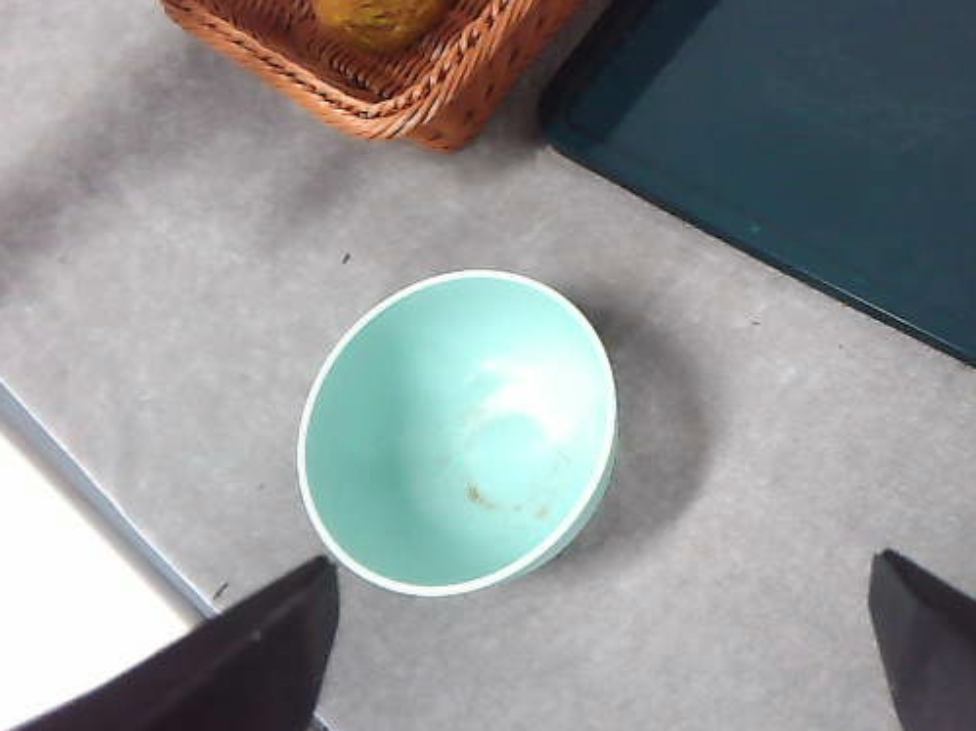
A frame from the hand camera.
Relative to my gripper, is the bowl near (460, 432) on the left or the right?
left
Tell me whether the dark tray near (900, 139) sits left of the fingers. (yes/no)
no
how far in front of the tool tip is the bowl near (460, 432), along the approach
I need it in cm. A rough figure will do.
23 centimeters
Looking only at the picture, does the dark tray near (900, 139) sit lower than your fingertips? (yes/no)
no
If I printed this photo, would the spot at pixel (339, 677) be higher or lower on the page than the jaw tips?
lower
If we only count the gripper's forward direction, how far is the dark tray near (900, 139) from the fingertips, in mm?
272 millimeters
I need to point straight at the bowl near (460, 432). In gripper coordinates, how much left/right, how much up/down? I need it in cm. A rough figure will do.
6 centimeters left, 8 centimeters down
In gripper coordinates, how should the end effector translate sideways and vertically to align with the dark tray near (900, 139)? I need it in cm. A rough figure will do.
12 centimeters right, 3 centimeters up
